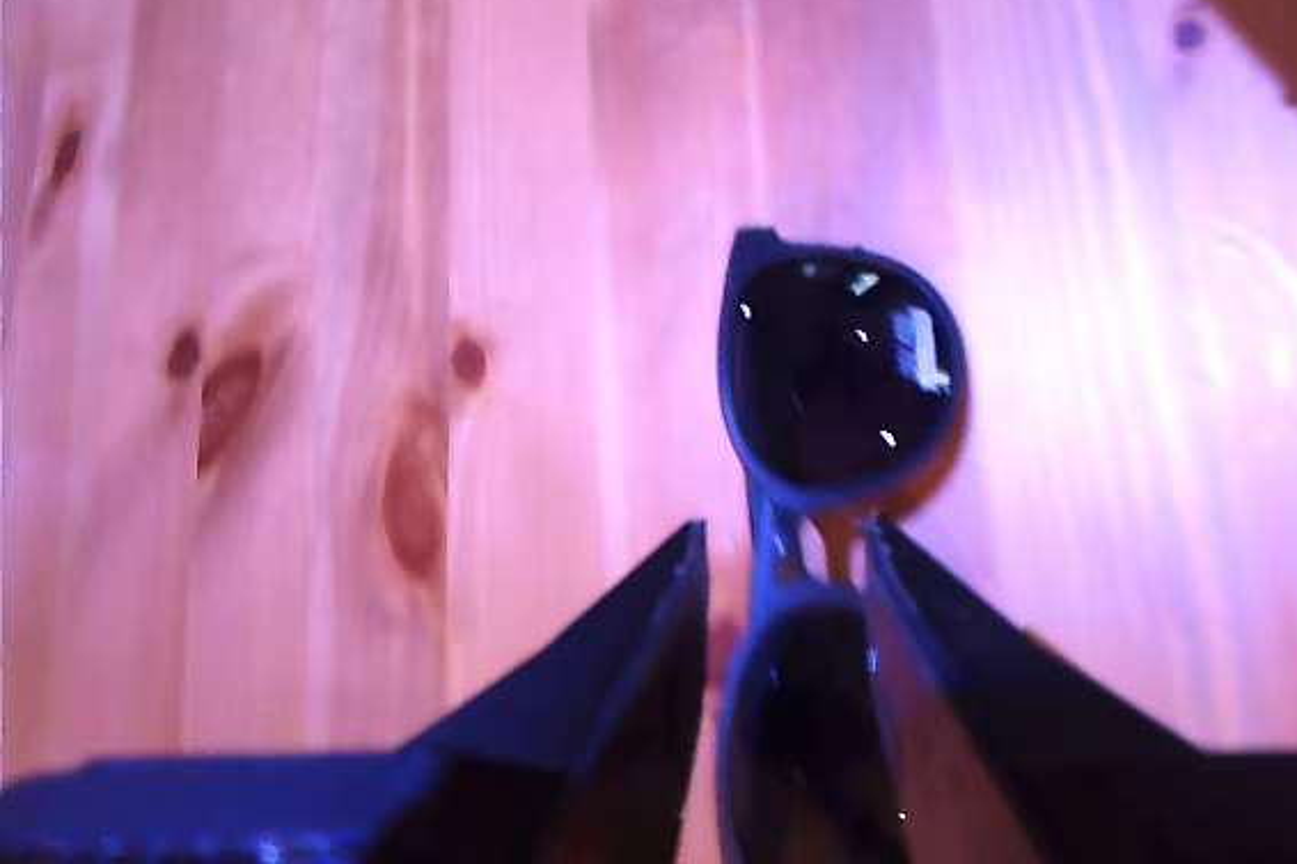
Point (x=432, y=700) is 0.0 centimetres above the table.
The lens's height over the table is 21.7 centimetres.
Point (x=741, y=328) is 2.6 centimetres above the table.
